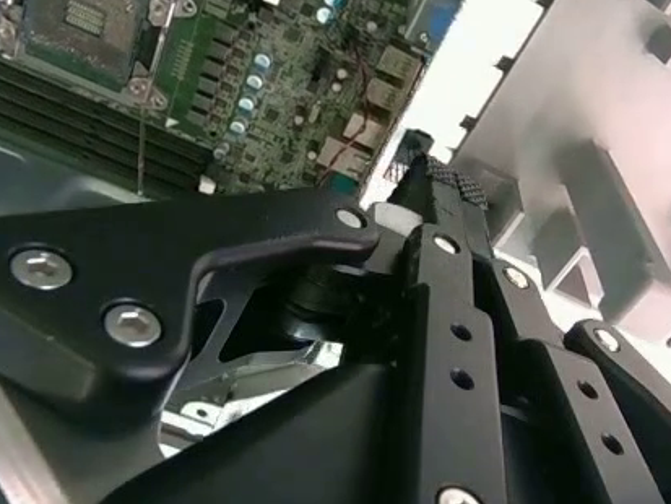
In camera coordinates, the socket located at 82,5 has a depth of 33 cm.
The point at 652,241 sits 28 cm from the camera.
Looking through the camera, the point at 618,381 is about 11 cm away.
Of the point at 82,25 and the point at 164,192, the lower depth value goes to the point at 82,25.
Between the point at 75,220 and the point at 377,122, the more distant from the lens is the point at 377,122.
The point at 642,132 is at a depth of 35 cm.
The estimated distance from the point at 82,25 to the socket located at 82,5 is 1 cm.
